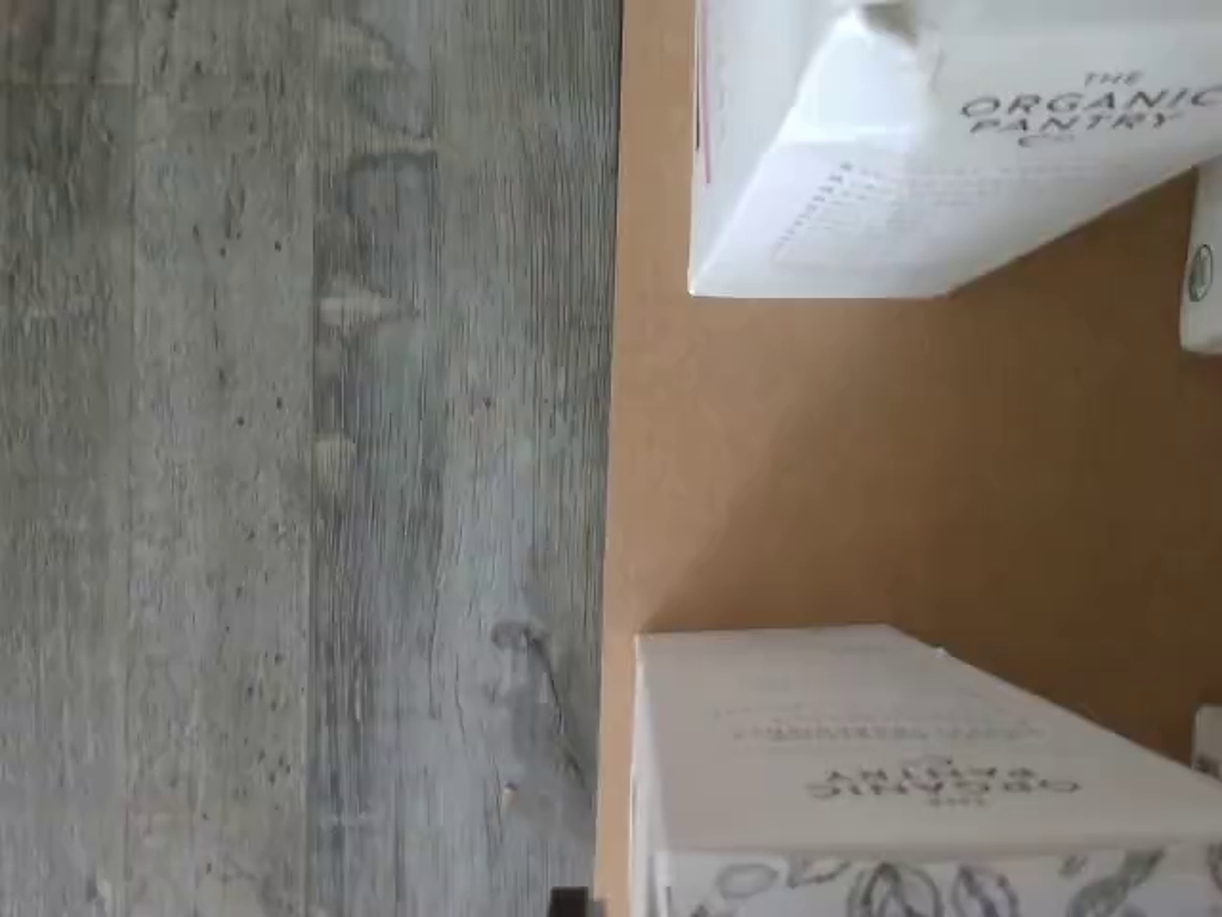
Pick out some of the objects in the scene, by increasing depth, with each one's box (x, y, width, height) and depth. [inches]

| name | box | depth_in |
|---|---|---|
| white cardboard box | [632, 627, 590, 290] | 5.5 |
| white cardboard box | [689, 0, 533, 298] | 6.0 |
| brown cardboard sheet | [598, 0, 624, 917] | 11.6 |

